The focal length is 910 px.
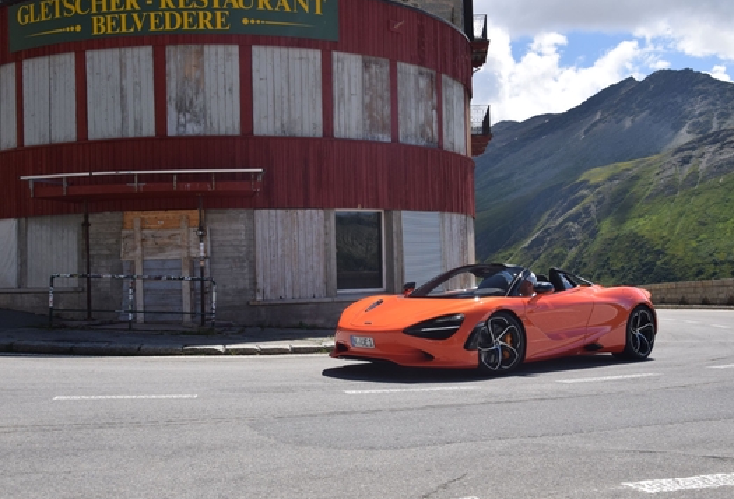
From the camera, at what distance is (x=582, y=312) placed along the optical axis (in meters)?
11.0

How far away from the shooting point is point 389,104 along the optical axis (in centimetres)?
1946

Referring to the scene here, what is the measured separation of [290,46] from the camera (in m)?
18.4

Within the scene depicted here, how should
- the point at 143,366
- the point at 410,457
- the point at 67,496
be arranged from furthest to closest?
1. the point at 143,366
2. the point at 410,457
3. the point at 67,496

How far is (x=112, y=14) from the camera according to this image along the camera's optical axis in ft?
59.2

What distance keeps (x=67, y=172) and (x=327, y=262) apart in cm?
550

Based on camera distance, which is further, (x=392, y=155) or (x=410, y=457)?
(x=392, y=155)

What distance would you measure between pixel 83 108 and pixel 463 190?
8.78m

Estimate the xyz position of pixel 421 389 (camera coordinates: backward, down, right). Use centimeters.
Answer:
(-867, 133, 52)

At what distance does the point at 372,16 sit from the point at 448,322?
1130cm

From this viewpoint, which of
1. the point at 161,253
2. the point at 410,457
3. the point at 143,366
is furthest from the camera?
the point at 161,253

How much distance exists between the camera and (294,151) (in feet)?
59.8

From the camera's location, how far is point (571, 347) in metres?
10.9

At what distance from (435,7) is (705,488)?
23.7m

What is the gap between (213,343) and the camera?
45.5 feet

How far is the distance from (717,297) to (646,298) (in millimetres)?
25446

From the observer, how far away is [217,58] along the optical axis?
18.0 m

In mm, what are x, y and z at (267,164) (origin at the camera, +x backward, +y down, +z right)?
(-18027, -1689, -1964)

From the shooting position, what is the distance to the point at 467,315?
378 inches

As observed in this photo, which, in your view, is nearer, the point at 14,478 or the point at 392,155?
the point at 14,478

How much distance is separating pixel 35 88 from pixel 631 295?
12862 mm

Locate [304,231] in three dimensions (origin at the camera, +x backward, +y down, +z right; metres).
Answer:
(-18.23, -0.36, -1.26)

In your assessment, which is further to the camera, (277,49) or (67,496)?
(277,49)
